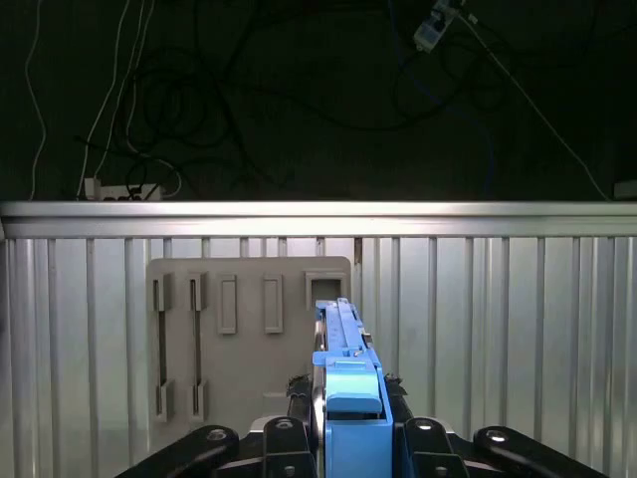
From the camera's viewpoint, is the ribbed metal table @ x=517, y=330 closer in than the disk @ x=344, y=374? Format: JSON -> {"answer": false}
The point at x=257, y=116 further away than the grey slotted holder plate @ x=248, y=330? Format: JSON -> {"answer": true}
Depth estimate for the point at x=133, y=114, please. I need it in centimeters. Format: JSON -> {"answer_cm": 121.8}
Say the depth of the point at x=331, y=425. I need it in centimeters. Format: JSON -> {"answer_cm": 12.0}
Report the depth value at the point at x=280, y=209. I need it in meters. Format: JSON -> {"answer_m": 0.411}
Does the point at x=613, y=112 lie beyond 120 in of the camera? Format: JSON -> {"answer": false}
